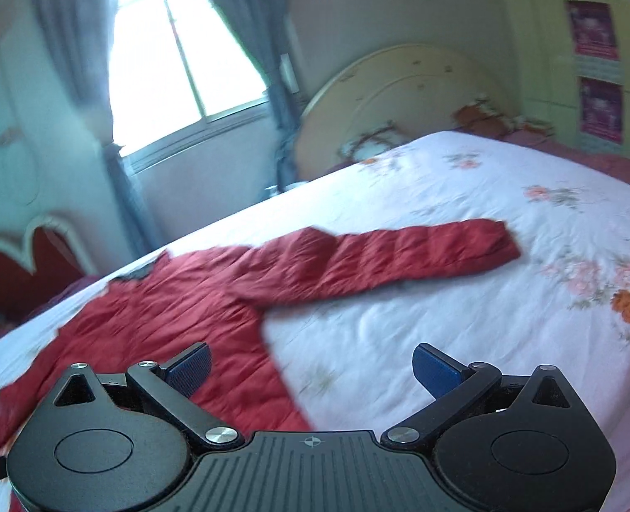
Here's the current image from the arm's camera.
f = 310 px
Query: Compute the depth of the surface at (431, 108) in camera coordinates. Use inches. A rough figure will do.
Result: approximately 64in
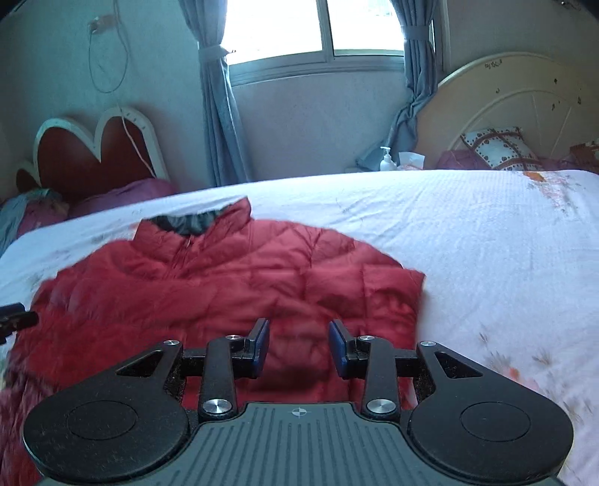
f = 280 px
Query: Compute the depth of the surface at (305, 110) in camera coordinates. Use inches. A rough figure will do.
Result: approximately 44in
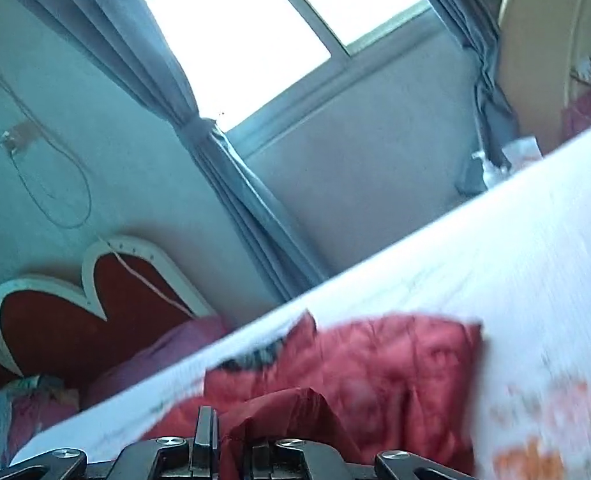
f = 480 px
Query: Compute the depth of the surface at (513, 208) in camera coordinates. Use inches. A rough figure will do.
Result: approximately 22in
